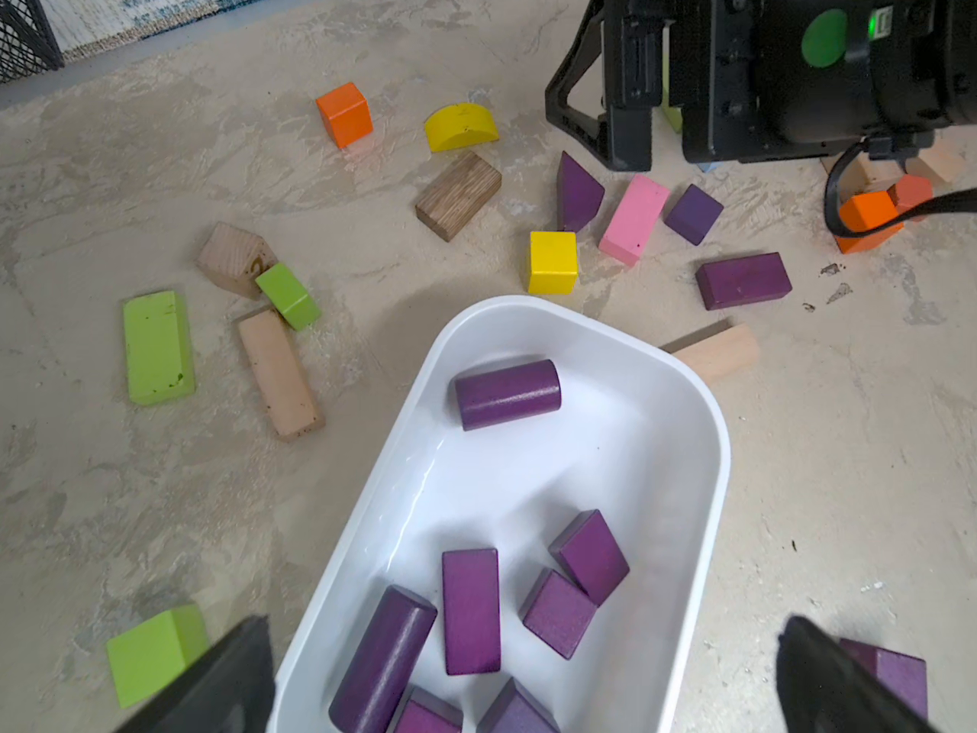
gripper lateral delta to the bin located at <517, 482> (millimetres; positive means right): -7
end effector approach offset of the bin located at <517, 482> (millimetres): 176
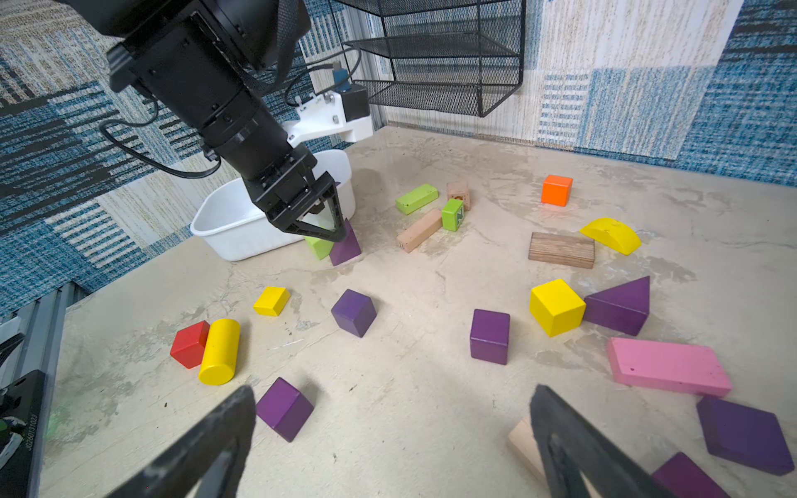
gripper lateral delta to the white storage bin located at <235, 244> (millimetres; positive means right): -231
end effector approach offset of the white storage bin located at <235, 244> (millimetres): 297
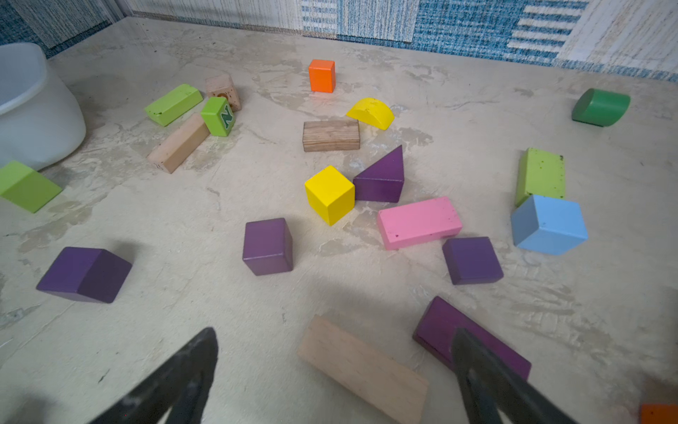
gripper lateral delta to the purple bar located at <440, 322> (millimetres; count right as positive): 66
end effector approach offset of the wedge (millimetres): 124
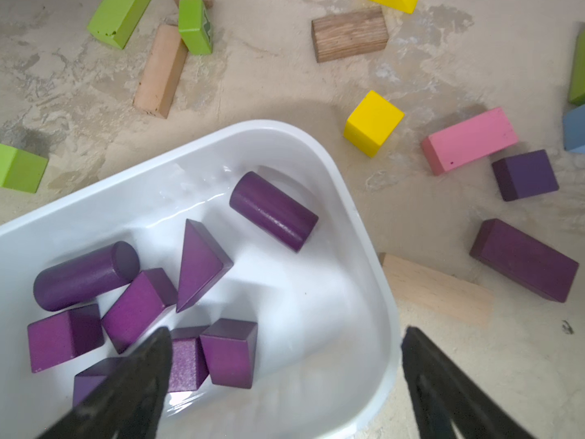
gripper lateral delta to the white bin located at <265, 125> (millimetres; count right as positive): -15
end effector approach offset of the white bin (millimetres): 105
